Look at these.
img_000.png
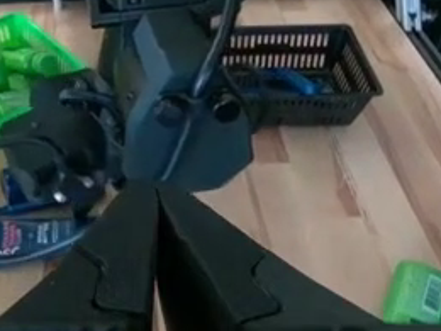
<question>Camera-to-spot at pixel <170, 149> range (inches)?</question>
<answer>10.2 in</answer>
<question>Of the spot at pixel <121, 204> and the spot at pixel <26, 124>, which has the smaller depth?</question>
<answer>The spot at pixel <121, 204></answer>
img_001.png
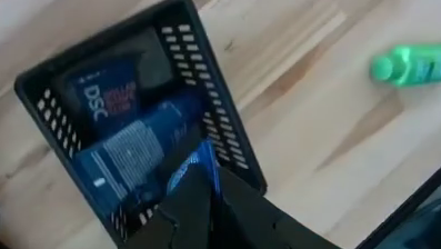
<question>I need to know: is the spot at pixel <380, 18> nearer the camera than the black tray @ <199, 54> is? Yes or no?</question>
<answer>No</answer>
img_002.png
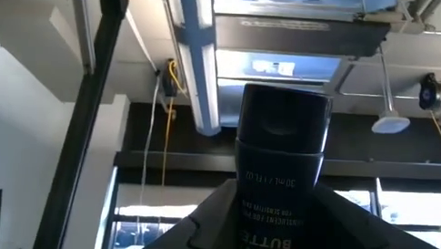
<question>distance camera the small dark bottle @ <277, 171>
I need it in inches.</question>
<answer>3.2 in</answer>
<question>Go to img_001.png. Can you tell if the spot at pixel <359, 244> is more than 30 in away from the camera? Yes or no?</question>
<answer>No</answer>
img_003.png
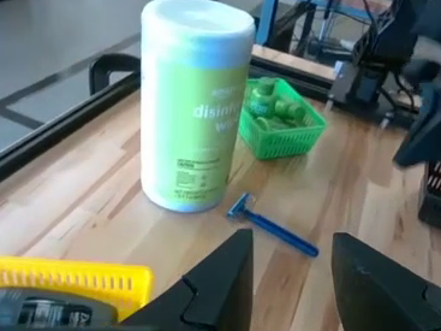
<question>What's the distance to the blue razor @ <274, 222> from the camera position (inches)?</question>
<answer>18.2 in</answer>
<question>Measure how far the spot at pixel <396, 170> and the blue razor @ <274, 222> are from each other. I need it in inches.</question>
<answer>10.3 in</answer>
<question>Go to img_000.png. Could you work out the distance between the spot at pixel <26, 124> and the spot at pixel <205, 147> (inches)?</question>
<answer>5.2 in</answer>
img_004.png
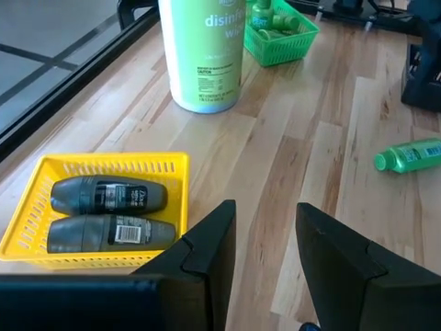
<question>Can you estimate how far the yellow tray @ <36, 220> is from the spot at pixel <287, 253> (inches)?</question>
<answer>9.8 in</answer>
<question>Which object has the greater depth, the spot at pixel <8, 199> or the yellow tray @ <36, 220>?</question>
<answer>The spot at pixel <8, 199></answer>
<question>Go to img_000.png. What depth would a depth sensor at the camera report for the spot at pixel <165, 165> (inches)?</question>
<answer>10.4 in</answer>
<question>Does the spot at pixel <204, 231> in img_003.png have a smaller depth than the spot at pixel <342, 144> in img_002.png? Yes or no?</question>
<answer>Yes</answer>
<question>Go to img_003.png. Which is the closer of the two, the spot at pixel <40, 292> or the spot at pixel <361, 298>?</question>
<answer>The spot at pixel <361, 298></answer>
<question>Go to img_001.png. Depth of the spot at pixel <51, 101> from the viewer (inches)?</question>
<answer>8.7 in</answer>
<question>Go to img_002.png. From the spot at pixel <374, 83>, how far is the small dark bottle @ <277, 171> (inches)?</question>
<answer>144.7 in</answer>
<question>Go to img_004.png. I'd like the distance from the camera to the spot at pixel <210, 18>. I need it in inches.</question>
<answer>13.1 in</answer>
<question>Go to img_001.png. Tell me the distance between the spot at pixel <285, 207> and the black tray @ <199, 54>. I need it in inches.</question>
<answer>7.9 in</answer>
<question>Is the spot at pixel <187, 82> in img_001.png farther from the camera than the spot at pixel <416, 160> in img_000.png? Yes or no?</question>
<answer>No</answer>
